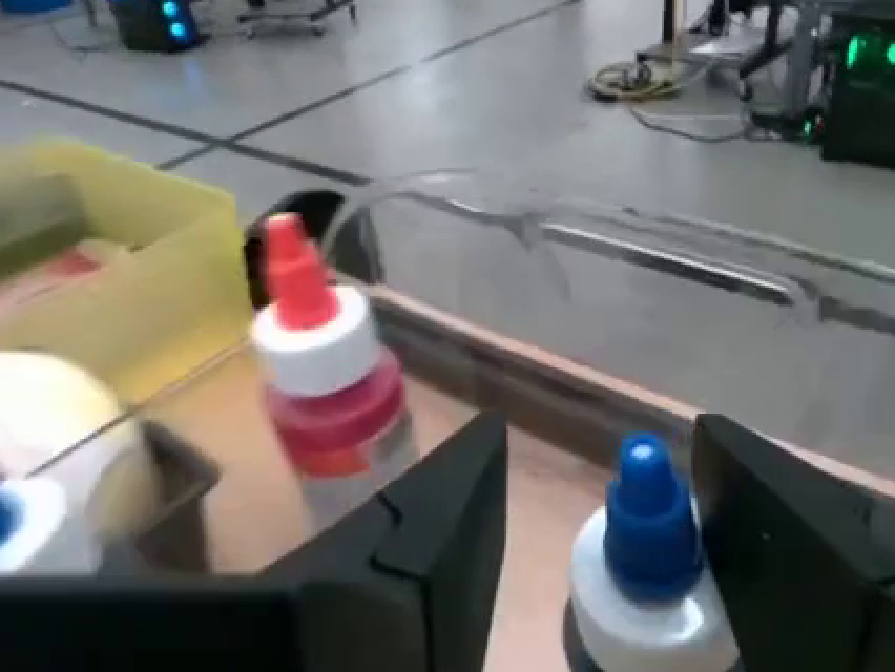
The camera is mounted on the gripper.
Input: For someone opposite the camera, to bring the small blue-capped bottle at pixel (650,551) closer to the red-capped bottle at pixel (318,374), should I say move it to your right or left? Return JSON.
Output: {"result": "right"}
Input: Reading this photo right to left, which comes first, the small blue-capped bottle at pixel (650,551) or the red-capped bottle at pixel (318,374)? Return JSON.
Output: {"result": "the small blue-capped bottle"}
